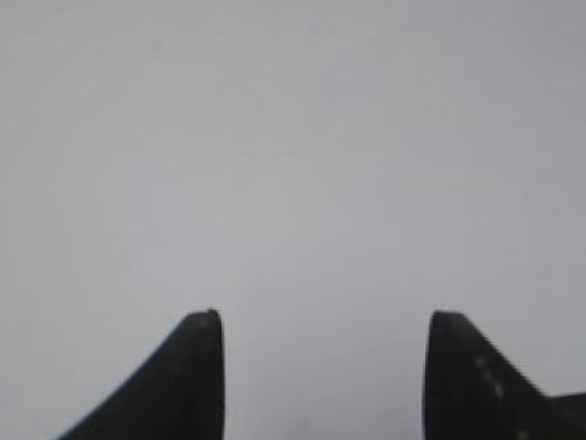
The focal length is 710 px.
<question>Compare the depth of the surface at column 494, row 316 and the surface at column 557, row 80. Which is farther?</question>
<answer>Between the surface at column 494, row 316 and the surface at column 557, row 80, the object deeper in the scene is the surface at column 557, row 80.</answer>
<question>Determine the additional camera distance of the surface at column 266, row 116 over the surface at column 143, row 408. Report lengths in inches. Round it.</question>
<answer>The surface at column 266, row 116 is farther from the camera than the surface at column 143, row 408 by 11in.</answer>
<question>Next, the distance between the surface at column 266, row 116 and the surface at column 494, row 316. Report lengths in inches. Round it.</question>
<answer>Measured point to point, the surface at column 266, row 116 and the surface at column 494, row 316 are 6in apart.</answer>
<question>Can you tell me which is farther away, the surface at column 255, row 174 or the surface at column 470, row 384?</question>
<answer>In this photo, of the surface at column 255, row 174 and the surface at column 470, row 384, the more distant one is the surface at column 255, row 174.</answer>
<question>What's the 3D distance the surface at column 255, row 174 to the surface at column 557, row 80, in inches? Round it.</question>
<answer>The 3D distance between the surface at column 255, row 174 and the surface at column 557, row 80 comes to 7in.</answer>
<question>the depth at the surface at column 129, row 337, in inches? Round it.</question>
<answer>The distance between the lens and the surface at column 129, row 337 is 13in.</answer>
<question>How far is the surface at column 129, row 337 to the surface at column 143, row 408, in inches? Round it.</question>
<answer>The distance from the surface at column 129, row 337 to the surface at column 143, row 408 is 10in.</answer>
